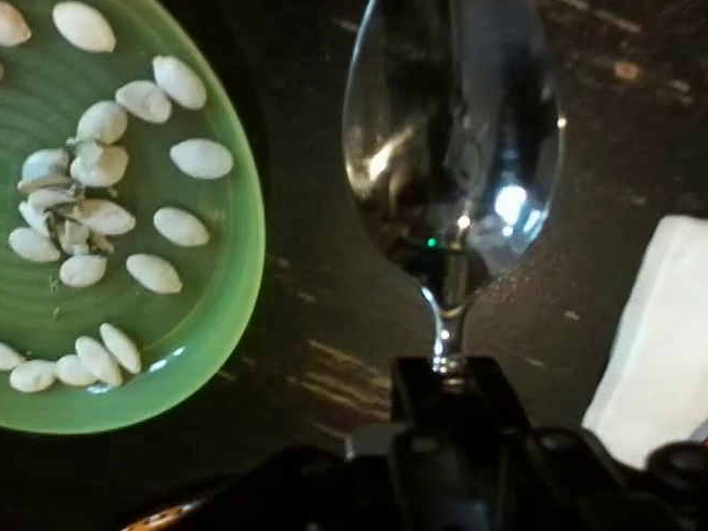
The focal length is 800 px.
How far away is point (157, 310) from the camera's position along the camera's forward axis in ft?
0.95

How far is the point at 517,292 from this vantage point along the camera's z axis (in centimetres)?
27.8

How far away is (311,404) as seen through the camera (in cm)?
31.0

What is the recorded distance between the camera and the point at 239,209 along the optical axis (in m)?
0.26

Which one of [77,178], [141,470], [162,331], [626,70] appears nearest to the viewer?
[626,70]

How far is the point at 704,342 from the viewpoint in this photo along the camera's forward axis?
276 millimetres

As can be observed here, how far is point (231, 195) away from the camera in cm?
26.6

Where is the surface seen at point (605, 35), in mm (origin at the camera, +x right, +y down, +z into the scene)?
(71, -65, 236)

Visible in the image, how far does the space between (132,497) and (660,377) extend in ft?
0.73

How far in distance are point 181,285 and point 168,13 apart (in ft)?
0.30

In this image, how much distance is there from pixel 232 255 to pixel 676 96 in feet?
0.48

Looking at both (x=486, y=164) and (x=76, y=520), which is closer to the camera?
(x=486, y=164)

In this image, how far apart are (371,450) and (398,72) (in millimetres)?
70

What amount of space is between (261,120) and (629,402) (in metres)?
0.16

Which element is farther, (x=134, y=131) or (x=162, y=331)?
(x=162, y=331)

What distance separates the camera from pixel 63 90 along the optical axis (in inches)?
9.97

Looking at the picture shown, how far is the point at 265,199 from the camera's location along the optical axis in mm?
270

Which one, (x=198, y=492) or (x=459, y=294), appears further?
(x=198, y=492)

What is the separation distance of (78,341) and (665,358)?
0.21m

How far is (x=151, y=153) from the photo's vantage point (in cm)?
26.1

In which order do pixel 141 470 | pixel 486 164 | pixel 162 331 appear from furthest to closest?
pixel 141 470 > pixel 162 331 > pixel 486 164

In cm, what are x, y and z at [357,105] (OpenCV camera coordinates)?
(0.0, -3.1, 15.7)

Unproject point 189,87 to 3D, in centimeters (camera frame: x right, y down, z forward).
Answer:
(-5.1, -5.5, 24.6)
